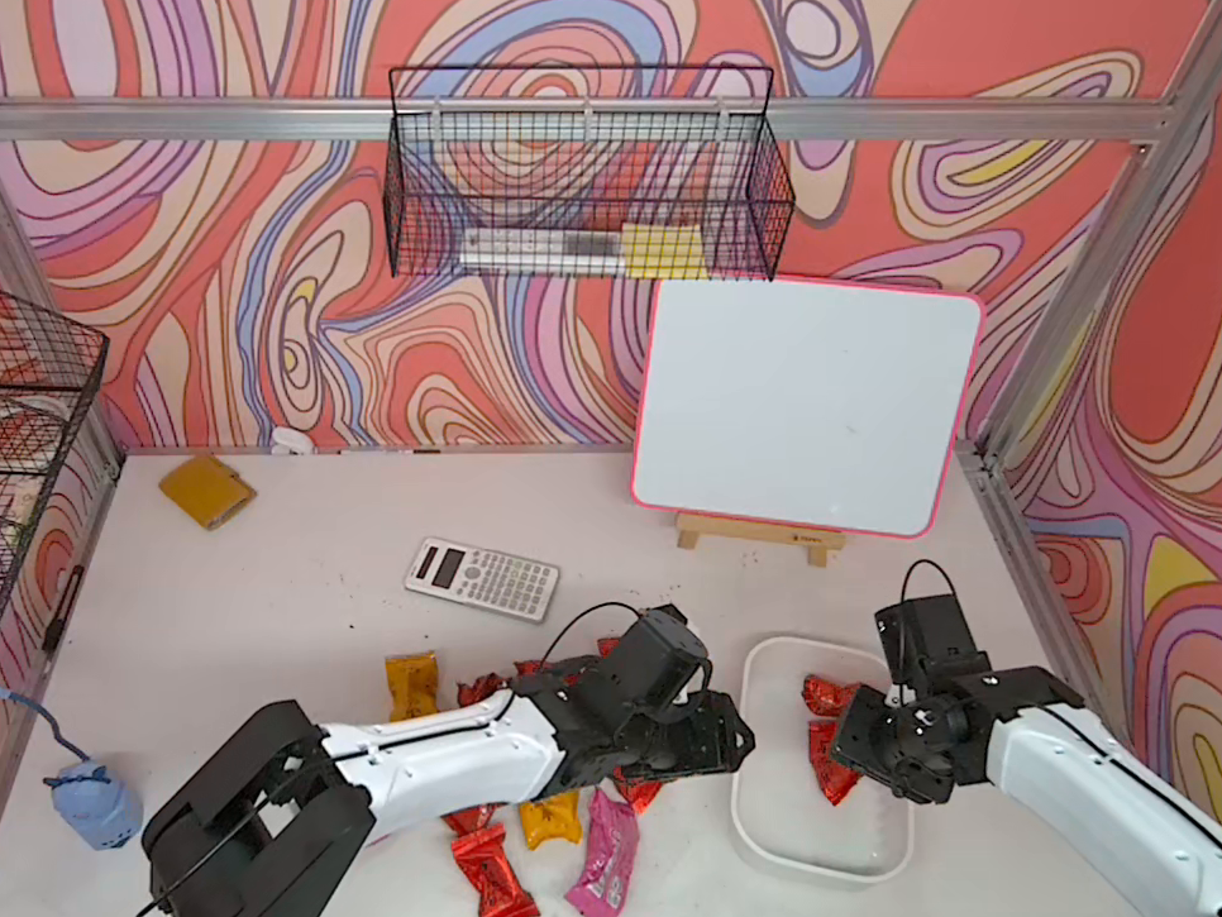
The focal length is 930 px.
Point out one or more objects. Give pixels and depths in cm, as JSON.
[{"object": "yellow box in basket", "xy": [653, 251], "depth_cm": 83.6}, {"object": "yellow sponge pad", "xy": [204, 485], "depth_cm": 118.1}, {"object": "wooden easel stand", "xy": [817, 541], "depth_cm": 106.6}, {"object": "white calculator", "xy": [509, 583], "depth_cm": 107.3}, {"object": "pink framed whiteboard", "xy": [779, 400], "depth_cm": 103.2}]
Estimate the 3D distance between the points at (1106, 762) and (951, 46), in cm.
69.9
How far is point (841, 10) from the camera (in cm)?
86.5
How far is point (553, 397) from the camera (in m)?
1.213
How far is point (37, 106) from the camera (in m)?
0.907
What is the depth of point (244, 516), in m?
1.160
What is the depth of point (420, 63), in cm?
90.0
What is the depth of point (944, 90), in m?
0.922
